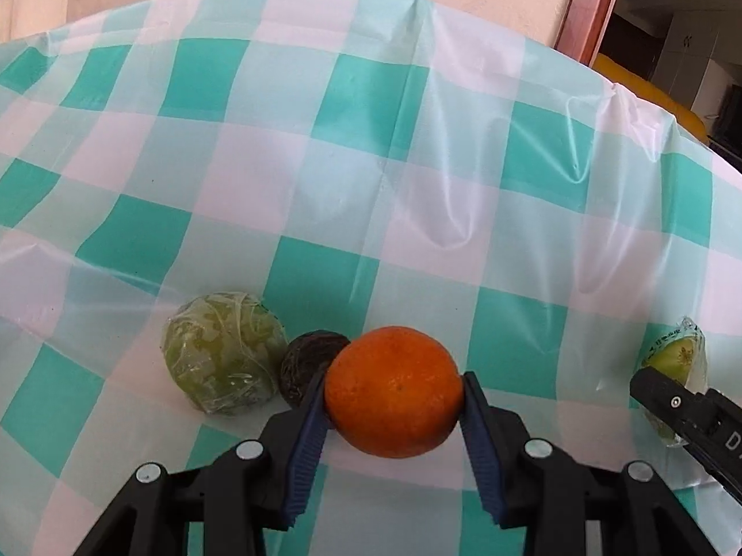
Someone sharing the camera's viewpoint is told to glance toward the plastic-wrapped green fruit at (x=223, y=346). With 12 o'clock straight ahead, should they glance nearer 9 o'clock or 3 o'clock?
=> 9 o'clock.
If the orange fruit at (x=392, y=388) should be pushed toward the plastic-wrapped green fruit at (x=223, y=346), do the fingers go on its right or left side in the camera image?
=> Right.
